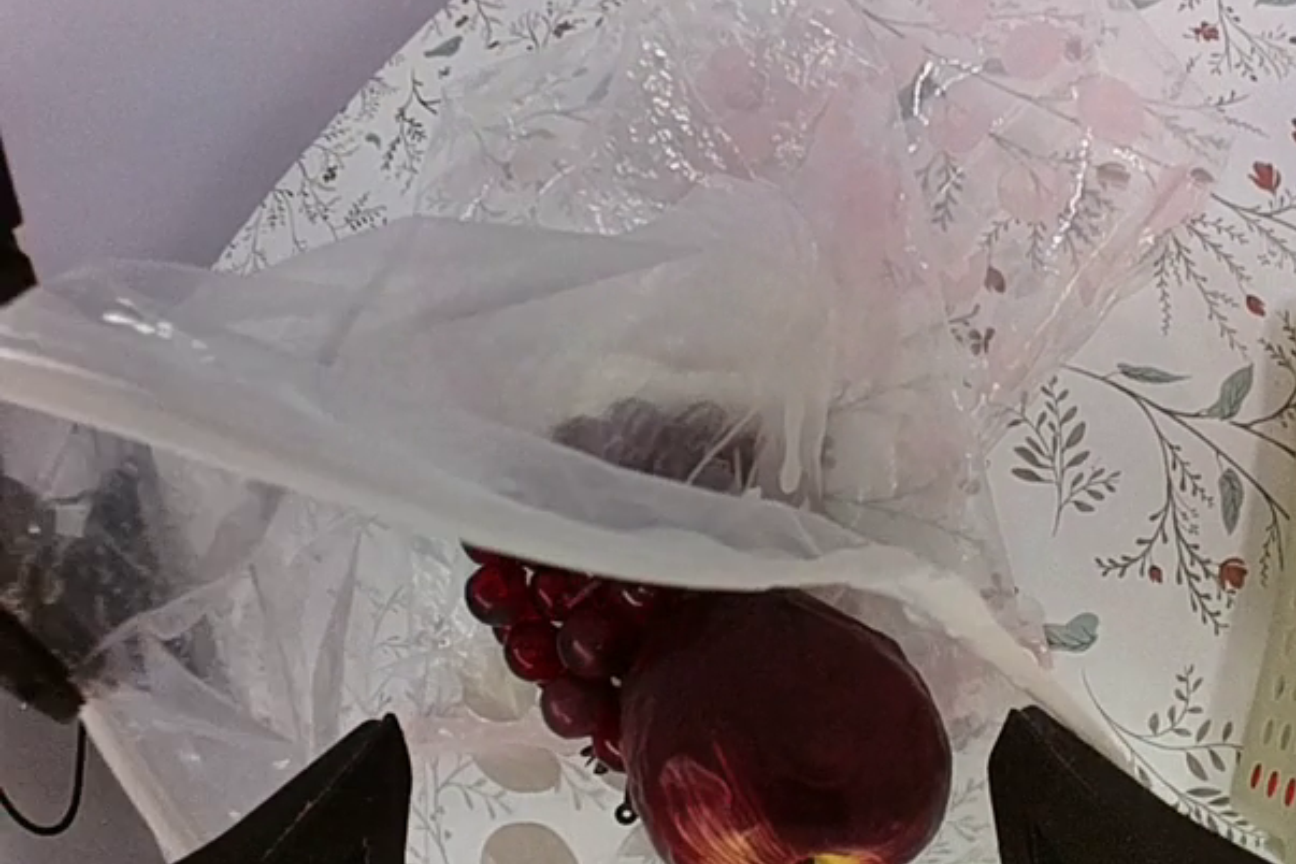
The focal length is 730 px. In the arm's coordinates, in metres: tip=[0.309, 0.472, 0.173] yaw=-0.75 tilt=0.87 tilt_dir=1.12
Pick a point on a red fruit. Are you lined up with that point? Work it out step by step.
Red fruit: pixel (531, 643)
Going straight down, the gripper lands at: (768, 735)
Offset right in the picture ≈ -0.083 m
Offset up in the picture ≈ 0.021 m
Picture right, in the arm's axes = (cos(yaw), sin(yaw)) = (cos(-0.75), sin(-0.75)) = (0.732, -0.682)
Picture up, in the arm's axes = (-sin(yaw), cos(yaw)) = (0.682, 0.732)
Move = offset right × picture right + offset up × picture up = -0.083 × (0.732, -0.682) + 0.021 × (0.682, 0.732) = (-0.046, 0.072) m
Goal = tip + move = (0.309, 0.472) + (-0.046, 0.072) = (0.263, 0.544) m
Distance to move = √((-0.046)² + 0.072²) = 0.085 m
Lined up (within 0.02 m)? 0.085 ≥ 0.02, so no
